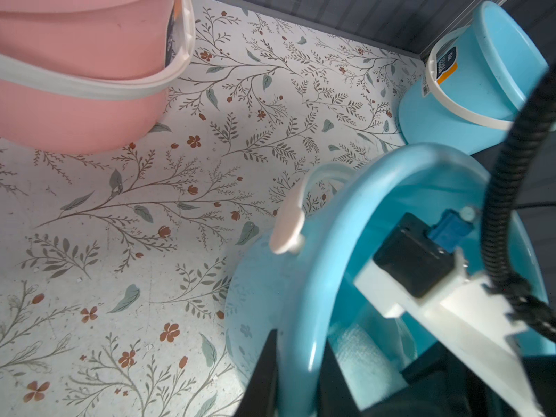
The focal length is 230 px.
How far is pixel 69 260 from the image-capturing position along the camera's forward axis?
22.4cm

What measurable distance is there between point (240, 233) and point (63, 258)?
0.159 meters

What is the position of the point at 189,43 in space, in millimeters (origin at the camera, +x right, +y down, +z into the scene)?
(-72, -128, 199)

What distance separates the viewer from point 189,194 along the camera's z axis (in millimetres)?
277

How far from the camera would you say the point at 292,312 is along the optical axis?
70mm

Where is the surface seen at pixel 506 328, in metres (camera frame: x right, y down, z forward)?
(0.107, 0.053, 0.102)

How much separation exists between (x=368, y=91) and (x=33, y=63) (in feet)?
1.564

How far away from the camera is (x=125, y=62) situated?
0.539 feet

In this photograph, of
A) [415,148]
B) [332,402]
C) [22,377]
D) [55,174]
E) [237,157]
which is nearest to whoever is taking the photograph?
[332,402]

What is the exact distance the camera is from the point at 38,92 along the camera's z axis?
16.7 centimetres

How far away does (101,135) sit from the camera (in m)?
0.225

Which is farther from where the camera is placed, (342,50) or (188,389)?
(342,50)

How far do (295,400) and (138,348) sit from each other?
0.705 ft

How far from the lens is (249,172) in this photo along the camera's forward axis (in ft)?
1.026

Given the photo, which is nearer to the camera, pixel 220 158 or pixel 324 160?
pixel 220 158

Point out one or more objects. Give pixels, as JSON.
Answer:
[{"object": "cloth", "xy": [362, 358]}]

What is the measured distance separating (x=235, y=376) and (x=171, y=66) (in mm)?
271

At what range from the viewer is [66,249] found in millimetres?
225
